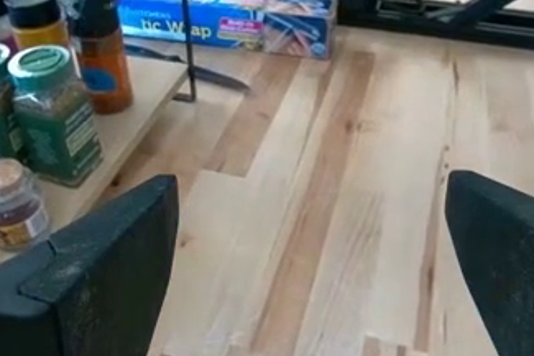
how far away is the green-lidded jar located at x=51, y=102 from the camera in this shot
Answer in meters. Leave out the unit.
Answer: 0.384
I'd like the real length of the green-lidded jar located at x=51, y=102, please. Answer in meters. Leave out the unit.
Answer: 0.113
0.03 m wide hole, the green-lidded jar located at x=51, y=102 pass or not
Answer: no
